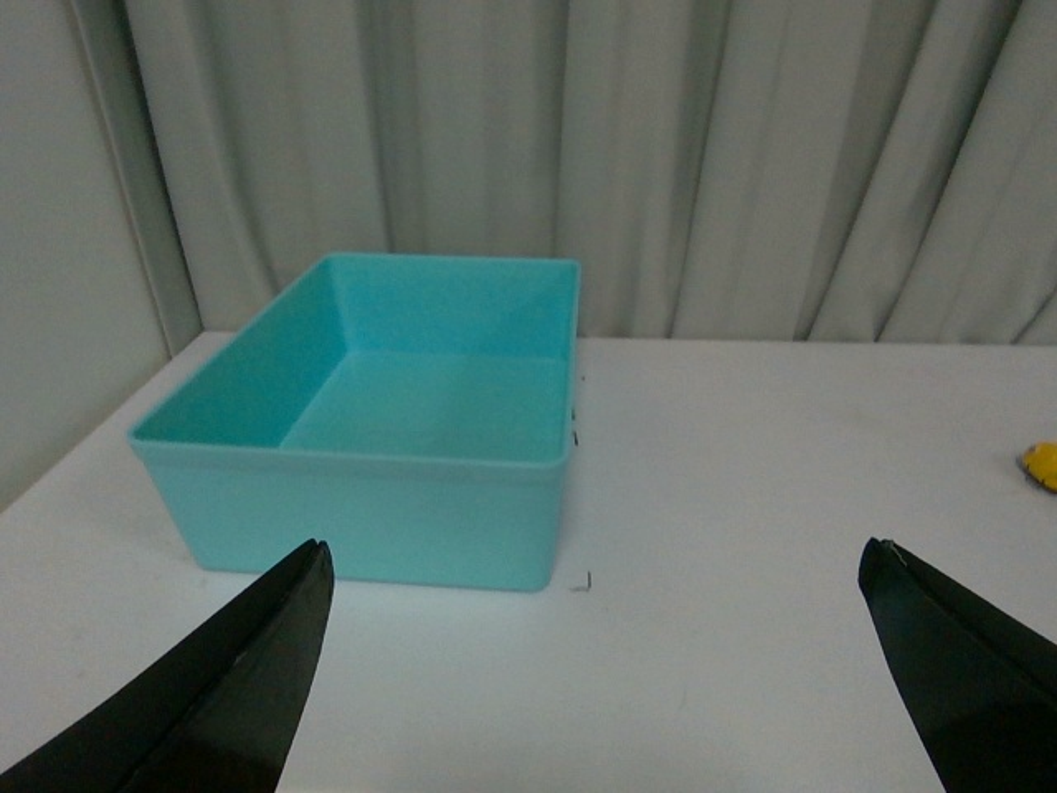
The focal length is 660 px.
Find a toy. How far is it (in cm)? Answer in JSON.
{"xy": [1041, 468], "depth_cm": 52.4}
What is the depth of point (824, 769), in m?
0.330
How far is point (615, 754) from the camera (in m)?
0.335
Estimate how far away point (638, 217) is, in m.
0.601
